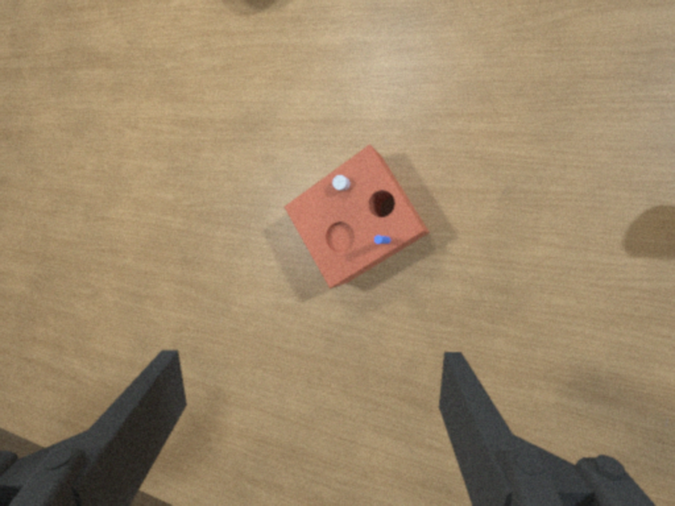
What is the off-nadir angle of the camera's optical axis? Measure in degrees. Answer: 20
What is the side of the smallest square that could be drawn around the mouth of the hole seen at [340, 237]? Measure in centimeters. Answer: 2.5
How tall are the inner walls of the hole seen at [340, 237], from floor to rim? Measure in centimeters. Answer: 0.6
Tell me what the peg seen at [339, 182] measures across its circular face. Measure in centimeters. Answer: 1.1
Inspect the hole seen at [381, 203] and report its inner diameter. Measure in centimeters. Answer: 2.1
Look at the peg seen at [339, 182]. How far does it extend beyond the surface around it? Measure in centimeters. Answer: 0.9
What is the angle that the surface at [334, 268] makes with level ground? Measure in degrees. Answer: 0
